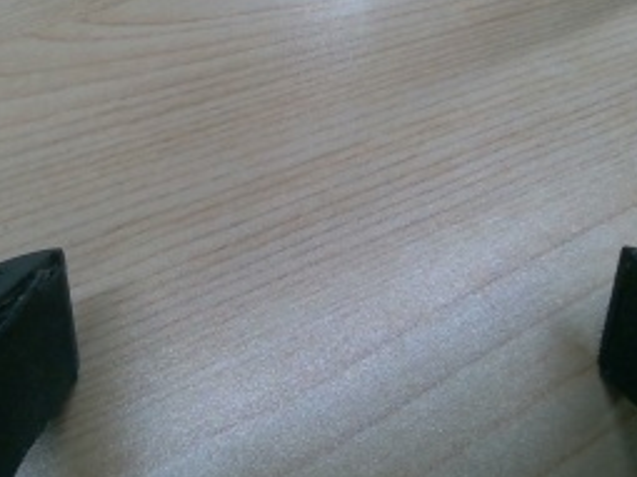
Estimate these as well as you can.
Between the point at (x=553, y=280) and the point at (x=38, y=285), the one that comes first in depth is the point at (x=38, y=285).
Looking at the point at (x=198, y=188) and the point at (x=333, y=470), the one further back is the point at (x=198, y=188).
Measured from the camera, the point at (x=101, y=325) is 10 cm away.
